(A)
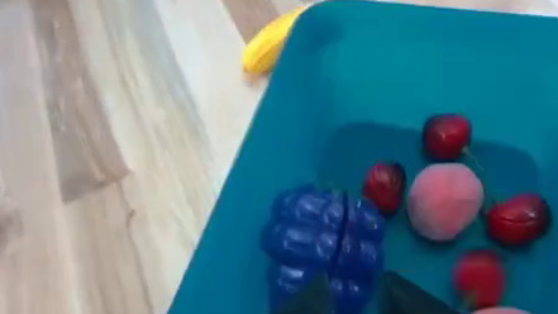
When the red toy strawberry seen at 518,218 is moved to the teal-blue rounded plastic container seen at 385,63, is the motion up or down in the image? Up
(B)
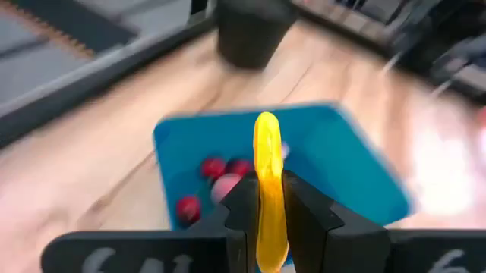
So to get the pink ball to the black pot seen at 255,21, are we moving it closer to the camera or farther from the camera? Farther
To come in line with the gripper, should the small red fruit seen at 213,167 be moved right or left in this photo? Right
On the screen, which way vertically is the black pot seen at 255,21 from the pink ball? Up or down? Up
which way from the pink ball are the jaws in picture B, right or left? Right
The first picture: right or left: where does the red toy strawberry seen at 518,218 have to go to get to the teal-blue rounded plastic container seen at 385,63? Left
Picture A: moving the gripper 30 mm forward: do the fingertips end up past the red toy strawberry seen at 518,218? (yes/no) No
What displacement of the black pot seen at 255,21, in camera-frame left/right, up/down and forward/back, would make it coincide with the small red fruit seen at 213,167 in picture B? Left by 42 mm, down by 170 mm, back by 71 mm
